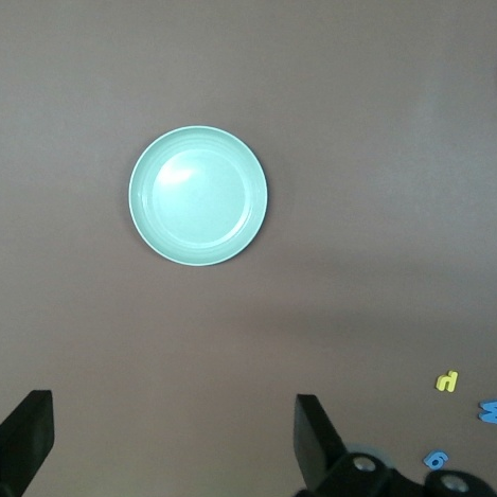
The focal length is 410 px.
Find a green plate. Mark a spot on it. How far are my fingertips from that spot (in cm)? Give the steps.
Where the fingertips would meet: pixel (174, 414), depth ≈ 16.4 cm
Green plate: pixel (197, 195), depth ≈ 60.9 cm
Forward = object depth − fingertip depth = 60.9 − 16.4 = 44.5 cm
Right of the fingertips ≈ 0.6 cm
Down from the fingertips ≈ -15.6 cm
Total distance = √(forward² + right² + down²) = √(44.5² + 0.6² + (-15.6)²) = 47.2 cm
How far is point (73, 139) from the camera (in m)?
0.608
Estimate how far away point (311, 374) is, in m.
0.651
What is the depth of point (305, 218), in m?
0.613
